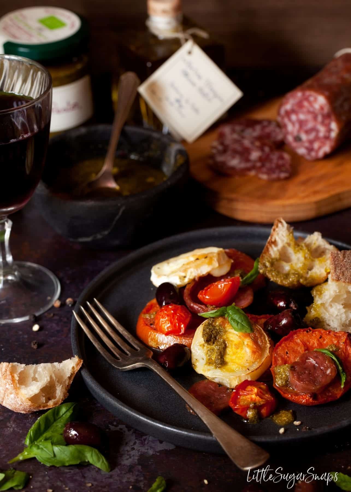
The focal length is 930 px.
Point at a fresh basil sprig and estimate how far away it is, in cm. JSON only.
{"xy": [55, 442], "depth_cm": 61.7}
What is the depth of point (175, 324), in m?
0.671
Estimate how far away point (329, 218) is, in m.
0.855
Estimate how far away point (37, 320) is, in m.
0.744
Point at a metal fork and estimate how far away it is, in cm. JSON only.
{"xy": [144, 359], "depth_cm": 65.9}
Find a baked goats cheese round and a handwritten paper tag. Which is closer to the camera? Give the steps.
Baked goats cheese round: pixel (229, 352), depth ≈ 64.3 cm
Handwritten paper tag: pixel (188, 92), depth ≈ 93.8 cm
Compare the depths: 64.3 < 93.8
Closer to the camera: baked goats cheese round
